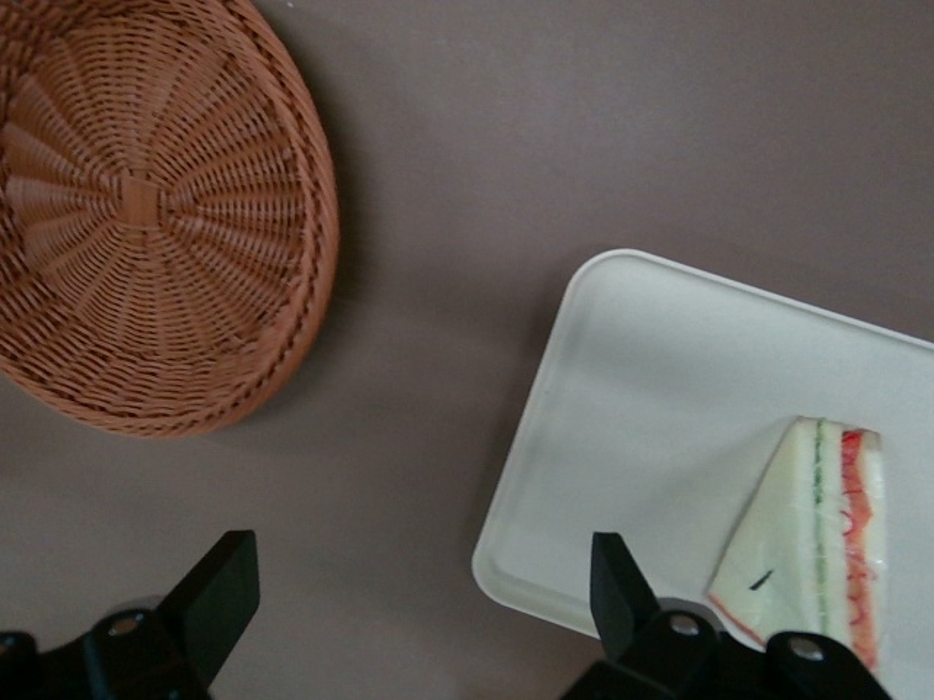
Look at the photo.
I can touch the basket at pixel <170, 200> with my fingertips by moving 18 centimetres left, 12 centimetres up and 22 centimetres forward.
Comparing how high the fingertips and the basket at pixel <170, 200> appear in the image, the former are lower.
